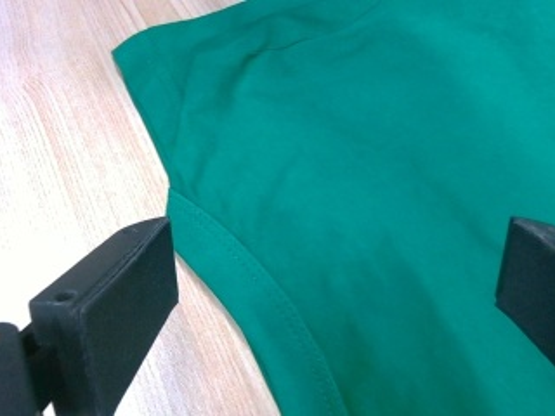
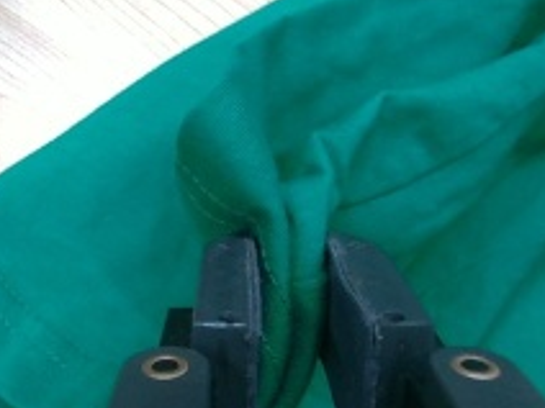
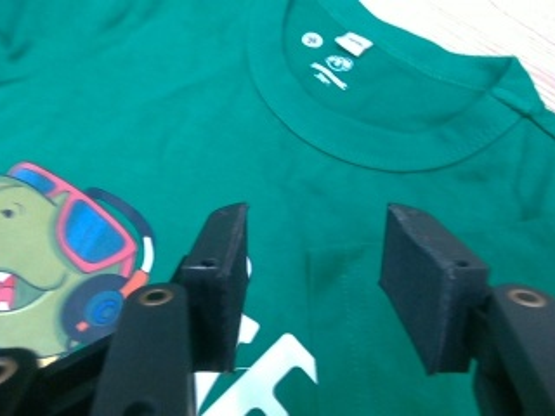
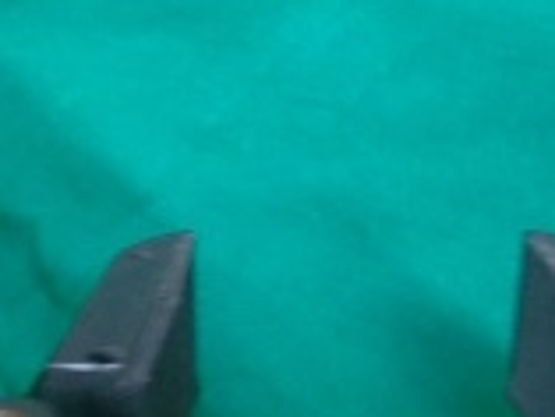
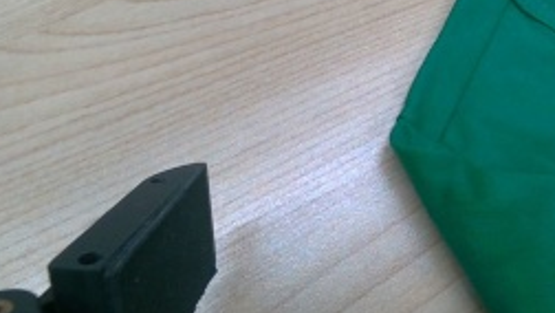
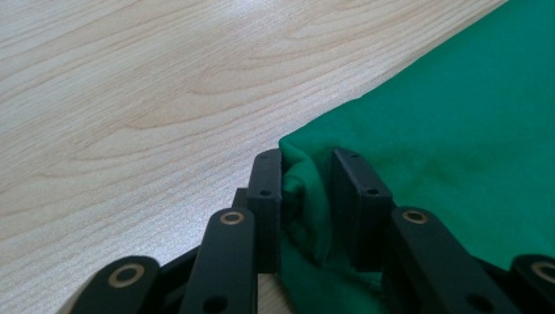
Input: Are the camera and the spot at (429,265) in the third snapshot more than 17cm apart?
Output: No
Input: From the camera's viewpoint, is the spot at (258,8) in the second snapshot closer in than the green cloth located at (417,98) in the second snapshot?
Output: No
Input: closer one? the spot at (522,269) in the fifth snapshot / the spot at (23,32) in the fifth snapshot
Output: Between the spot at (522,269) in the fifth snapshot and the spot at (23,32) in the fifth snapshot, the one more in the foreground is the spot at (522,269) in the fifth snapshot.
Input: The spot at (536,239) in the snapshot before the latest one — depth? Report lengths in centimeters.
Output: The camera is separated from the spot at (536,239) in the snapshot before the latest one by 12.0cm.
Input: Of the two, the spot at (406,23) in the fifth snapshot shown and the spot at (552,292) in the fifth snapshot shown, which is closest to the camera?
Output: Between the spot at (406,23) in the fifth snapshot shown and the spot at (552,292) in the fifth snapshot shown, the lens is nearest to the spot at (552,292) in the fifth snapshot shown.
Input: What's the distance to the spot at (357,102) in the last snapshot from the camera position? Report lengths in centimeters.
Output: By my estimate, the spot at (357,102) in the last snapshot is 11.7cm from the camera.
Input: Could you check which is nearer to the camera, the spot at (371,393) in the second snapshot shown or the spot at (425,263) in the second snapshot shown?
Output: Of the spot at (371,393) in the second snapshot shown and the spot at (425,263) in the second snapshot shown, the shallower in depth is the spot at (371,393) in the second snapshot shown.
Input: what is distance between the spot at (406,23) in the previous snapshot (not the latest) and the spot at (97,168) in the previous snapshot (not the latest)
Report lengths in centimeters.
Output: Between the spot at (406,23) in the previous snapshot (not the latest) and the spot at (97,168) in the previous snapshot (not the latest), the distance is 10.0cm.
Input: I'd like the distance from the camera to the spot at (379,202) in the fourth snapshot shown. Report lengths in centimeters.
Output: The spot at (379,202) in the fourth snapshot shown has a depth from the camera of 15.9cm.
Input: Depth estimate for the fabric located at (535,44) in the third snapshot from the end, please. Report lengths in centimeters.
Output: From the lens, the fabric located at (535,44) in the third snapshot from the end is about 16.9cm away.
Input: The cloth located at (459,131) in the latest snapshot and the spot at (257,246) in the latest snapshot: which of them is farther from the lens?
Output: Between the cloth located at (459,131) in the latest snapshot and the spot at (257,246) in the latest snapshot, the more distant from the lens is the cloth located at (459,131) in the latest snapshot.
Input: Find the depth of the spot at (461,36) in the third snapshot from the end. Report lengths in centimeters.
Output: The camera depth at the spot at (461,36) in the third snapshot from the end is 17.6cm.
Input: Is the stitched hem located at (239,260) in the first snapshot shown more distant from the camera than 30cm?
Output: No
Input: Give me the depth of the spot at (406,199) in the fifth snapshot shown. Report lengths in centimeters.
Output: The spot at (406,199) in the fifth snapshot shown sits 12.9cm from the camera.
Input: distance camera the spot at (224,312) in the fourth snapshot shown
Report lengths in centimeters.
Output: Seen from the camera, the spot at (224,312) in the fourth snapshot shown lies at a depth of 15.5cm.
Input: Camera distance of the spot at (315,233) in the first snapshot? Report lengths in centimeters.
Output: By my estimate, the spot at (315,233) in the first snapshot is 15.0cm from the camera.
